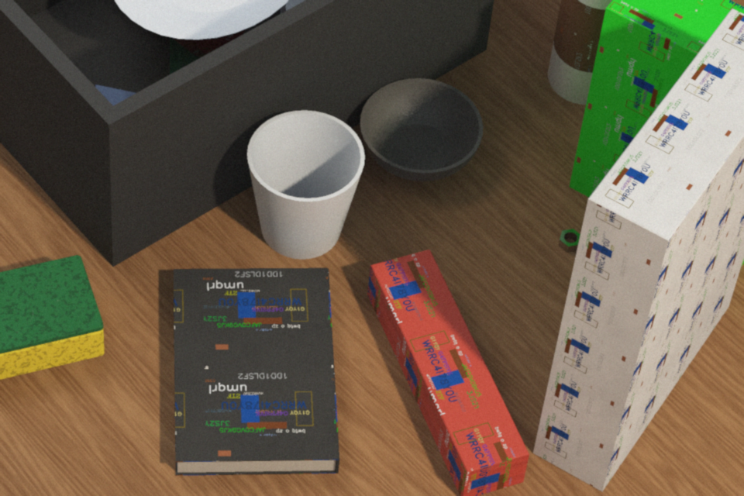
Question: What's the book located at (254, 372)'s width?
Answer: About 0.12 m

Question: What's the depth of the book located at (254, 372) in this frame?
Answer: About 1.85 m

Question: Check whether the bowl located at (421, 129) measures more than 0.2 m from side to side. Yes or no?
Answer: No

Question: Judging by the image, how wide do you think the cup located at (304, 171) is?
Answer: About 0.08 m

